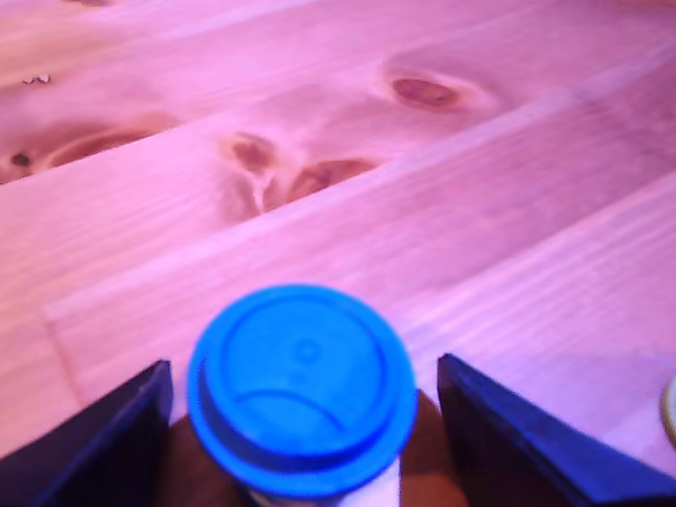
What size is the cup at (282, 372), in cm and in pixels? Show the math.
Real span ~ 3.6 cm
Edge pixels: (226, 310), (377, 476)
Span in pixels = sqrt((377 - 226)**2 + (476 - 310)**2) = 224 px
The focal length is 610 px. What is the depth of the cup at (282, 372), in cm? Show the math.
Depth = focal length * real span / span in pixels = 610 * 3.6 / 224 = 9.8 cm
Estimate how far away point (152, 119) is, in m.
0.199
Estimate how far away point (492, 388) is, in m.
0.109
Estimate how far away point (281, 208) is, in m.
0.176
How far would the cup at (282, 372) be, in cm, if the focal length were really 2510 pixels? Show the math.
Depth = focal length * real span / span in pixels = 2510 * 3.6 / 224 = 40.3 cm
